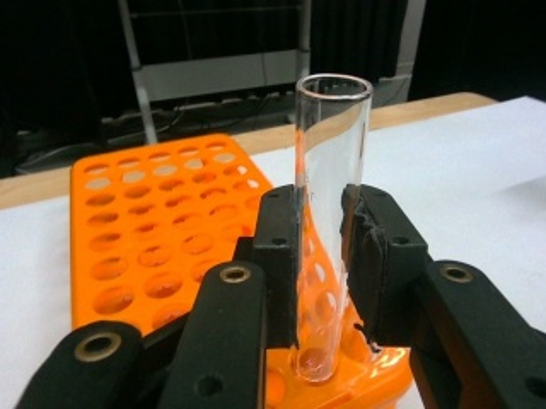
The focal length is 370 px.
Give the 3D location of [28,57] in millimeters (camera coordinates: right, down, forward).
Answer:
(-927, -560, 1438)

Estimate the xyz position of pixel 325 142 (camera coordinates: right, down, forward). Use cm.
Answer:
(0.9, -1.1, 6.6)

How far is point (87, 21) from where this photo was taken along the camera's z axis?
5.555 feet

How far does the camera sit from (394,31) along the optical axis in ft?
7.585

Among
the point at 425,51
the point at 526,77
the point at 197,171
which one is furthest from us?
the point at 425,51

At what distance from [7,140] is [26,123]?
0.427 feet

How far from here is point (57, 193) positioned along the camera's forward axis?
14.32 inches

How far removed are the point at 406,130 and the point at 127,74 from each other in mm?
1808

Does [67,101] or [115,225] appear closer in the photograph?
[115,225]

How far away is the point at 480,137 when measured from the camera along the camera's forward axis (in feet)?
1.383

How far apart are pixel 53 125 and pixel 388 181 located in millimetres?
1665

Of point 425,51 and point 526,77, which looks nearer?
point 526,77

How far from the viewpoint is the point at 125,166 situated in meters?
0.282

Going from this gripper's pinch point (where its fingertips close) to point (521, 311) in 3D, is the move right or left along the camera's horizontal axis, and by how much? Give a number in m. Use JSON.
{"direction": "right", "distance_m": 0.139}

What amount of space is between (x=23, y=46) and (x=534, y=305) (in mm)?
1749

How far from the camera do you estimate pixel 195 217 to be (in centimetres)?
22.7

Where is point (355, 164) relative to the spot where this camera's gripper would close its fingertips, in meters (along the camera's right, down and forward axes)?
(0.001, -0.015, -0.044)

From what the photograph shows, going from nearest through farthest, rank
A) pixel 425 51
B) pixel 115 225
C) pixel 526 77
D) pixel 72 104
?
pixel 115 225
pixel 526 77
pixel 425 51
pixel 72 104

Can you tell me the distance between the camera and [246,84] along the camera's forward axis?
5.715 feet

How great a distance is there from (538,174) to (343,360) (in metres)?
0.324

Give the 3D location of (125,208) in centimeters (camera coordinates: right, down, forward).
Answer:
(-9.1, 0.3, 23.3)

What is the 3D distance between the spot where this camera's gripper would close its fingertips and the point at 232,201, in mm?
131

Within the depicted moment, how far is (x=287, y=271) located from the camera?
75 mm

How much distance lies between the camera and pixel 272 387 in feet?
0.451

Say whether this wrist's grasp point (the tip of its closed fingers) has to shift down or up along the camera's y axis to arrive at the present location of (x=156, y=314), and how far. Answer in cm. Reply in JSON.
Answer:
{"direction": "down", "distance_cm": 4.1}

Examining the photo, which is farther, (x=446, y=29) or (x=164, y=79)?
(x=164, y=79)

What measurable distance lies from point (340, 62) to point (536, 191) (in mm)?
2139
